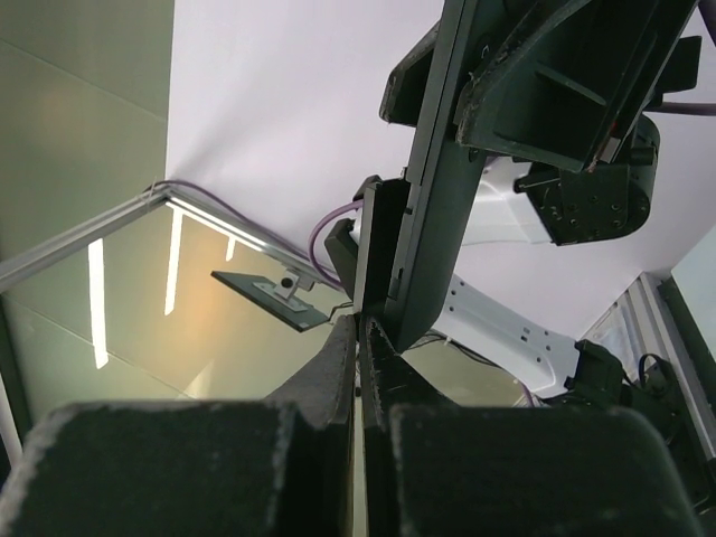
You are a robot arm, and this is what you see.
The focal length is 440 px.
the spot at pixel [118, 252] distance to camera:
1485 mm
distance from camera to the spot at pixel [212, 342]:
1566 mm
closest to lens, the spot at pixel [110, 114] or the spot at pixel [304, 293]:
The spot at pixel [304, 293]
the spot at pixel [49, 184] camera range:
1363 mm
